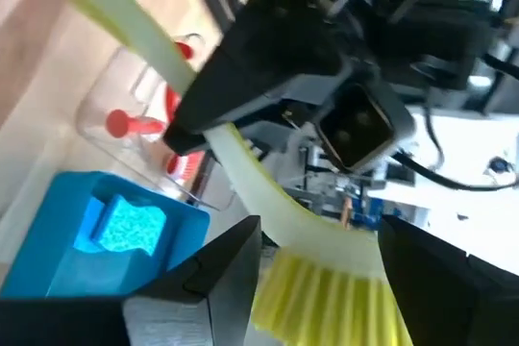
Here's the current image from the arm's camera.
**Question:** left or right of the jaws: the blue bin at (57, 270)
**Answer:** Left

**Question:** fingertips to the blue bin, forward component along the gripper's axis only?
**Answer:** Approximately 15.4 cm

**Question:** Estimate the vertical offset, in the tool frame, from the end-effector axis to the yellow-green brush at (324, 304).
**Answer:** 2.9 cm down

